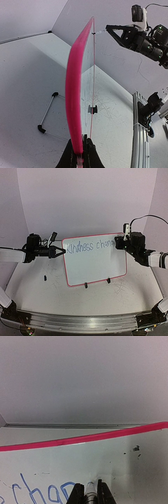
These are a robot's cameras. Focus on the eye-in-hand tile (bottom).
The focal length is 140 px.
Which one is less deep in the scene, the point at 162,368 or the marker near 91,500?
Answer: The marker near 91,500.
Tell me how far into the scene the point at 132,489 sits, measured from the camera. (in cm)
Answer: Around 13.9cm.
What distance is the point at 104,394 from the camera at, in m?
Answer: Around 0.485m.
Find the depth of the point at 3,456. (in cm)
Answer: Around 16.8cm.
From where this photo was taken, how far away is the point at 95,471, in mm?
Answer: Around 146mm.
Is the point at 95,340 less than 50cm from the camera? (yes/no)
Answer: Yes.
